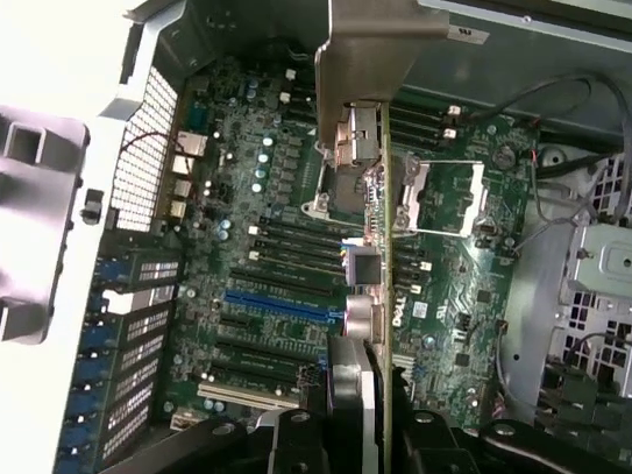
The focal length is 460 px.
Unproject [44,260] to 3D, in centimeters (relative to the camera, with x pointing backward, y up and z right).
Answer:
(-41.7, -2.1, -24.5)

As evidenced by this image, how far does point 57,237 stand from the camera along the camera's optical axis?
417mm

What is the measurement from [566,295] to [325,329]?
0.225 metres

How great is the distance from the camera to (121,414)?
0.322m

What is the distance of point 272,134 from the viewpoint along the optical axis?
0.404 m

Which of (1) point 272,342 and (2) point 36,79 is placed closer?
(1) point 272,342

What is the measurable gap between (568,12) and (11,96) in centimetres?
45.7

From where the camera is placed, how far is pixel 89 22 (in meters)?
0.430

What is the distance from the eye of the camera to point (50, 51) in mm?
429

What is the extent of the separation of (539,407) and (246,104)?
35.1 cm

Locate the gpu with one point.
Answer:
[366, 138]

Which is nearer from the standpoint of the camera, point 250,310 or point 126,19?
point 126,19

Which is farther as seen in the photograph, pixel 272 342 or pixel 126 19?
pixel 272 342

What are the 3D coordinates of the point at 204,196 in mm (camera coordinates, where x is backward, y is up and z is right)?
(-399, 35, -96)

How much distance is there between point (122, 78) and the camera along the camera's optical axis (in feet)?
0.891

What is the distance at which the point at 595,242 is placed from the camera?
321 mm

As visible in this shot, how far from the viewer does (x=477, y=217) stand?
0.357 metres

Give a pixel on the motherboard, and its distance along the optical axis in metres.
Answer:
(271, 255), 0.399 metres
